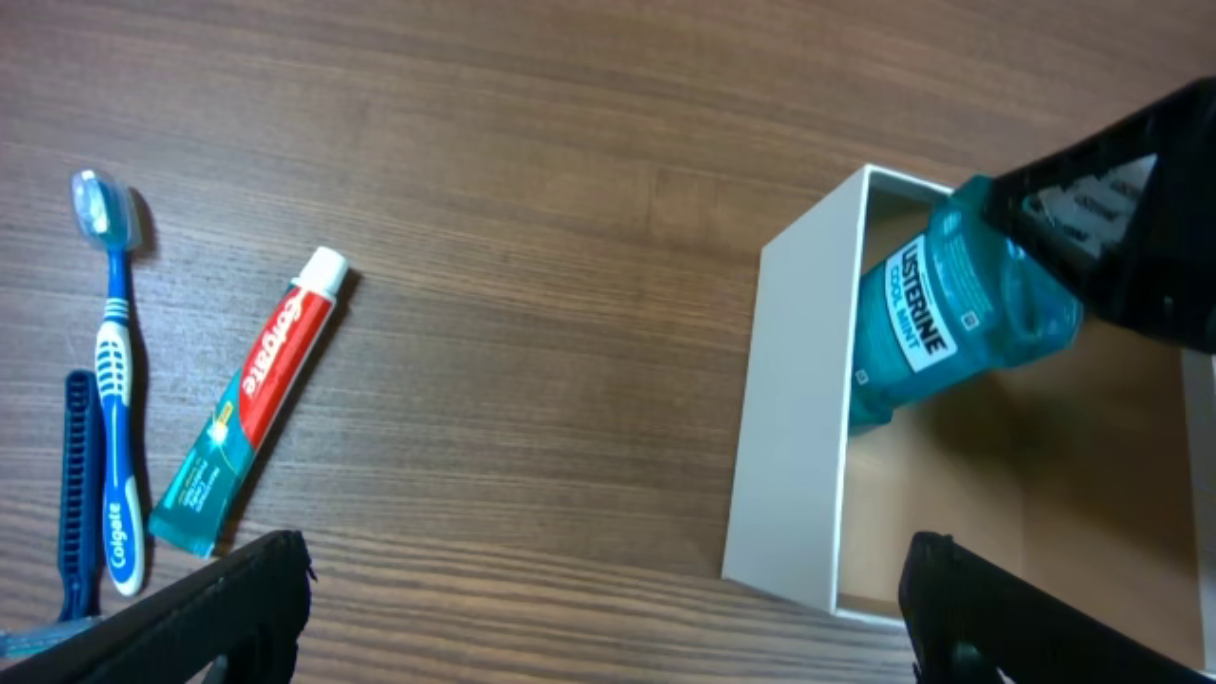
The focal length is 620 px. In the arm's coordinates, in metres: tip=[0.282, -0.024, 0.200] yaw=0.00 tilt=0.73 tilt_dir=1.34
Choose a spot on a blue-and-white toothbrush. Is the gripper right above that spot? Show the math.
Blue-and-white toothbrush: at (114, 380)
Spot straight below the gripper: (516, 521)
Error right in the image ≈ -0.178 m
Error up in the image ≈ 0.058 m
Image right, in the arm's axes = (cos(yaw), sin(yaw)) = (cos(0.00), sin(0.00)) = (1.000, 0.000)
Image up, in the arm's axes = (-sin(yaw), cos(yaw)) = (0.000, 1.000)
Move = error right * image right + error up * image up = -0.178 * (1.000, 0.000) + 0.058 * (0.000, 1.000) = (-0.178, 0.058) m
Target = tip + move = (0.282, -0.024) + (-0.178, 0.058) = (0.104, 0.034) m
Distance to move = sqrt((-0.178)^2 + 0.058^2) = 0.187 m
Lined up (within 0.02 m)? 0.187 >= 0.02, so no
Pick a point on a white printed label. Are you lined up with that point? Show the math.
White printed label: at (920, 312)
Spot straight below the gripper: (516, 521)
Error right in the image ≈ 0.149 m
Error up in the image ≈ 0.083 m
Image right, in the arm's axes = (cos(yaw), sin(yaw)) = (cos(0.00), sin(0.00)) = (1.000, 0.000)
Image up, in the arm's axes = (-sin(yaw), cos(yaw)) = (0.000, 1.000)
Move = error right * image right + error up * image up = 0.149 * (1.000, 0.000) + 0.083 * (0.000, 1.000) = (0.149, 0.083) m
Target = tip + move = (0.282, -0.024) + (0.149, 0.083) = (0.431, 0.059) m
Distance to move = sqrt(0.149^2 + 0.083^2) = 0.171 m
Lined up (within 0.02 m)? 0.171 >= 0.02, so no
